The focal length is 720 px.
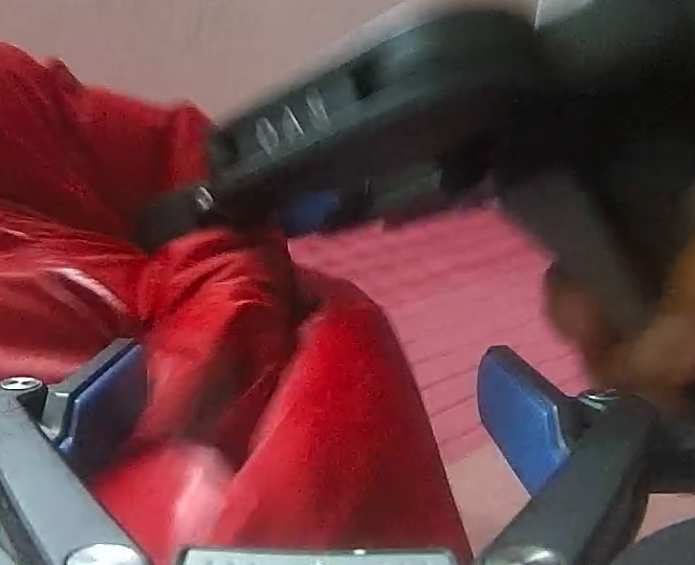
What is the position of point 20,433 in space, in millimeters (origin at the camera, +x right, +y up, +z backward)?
(-43, -21, -88)

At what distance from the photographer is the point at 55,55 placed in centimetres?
48.4

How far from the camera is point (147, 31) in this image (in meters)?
0.515

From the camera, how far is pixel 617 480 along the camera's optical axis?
8.0 cm

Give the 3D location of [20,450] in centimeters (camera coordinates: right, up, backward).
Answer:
(-4.1, -2.2, -8.3)

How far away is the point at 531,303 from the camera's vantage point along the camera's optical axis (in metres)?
0.439

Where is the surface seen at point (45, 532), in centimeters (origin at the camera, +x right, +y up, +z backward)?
(-3.1, -2.7, -6.8)

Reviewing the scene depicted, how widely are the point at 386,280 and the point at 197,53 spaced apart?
0.811 ft

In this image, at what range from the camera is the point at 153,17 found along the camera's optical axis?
1.685 feet

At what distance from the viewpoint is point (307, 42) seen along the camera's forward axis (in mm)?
589

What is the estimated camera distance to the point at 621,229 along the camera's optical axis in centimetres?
14.7

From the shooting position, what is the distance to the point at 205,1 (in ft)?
1.739

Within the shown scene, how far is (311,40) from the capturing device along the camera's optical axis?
58.9cm
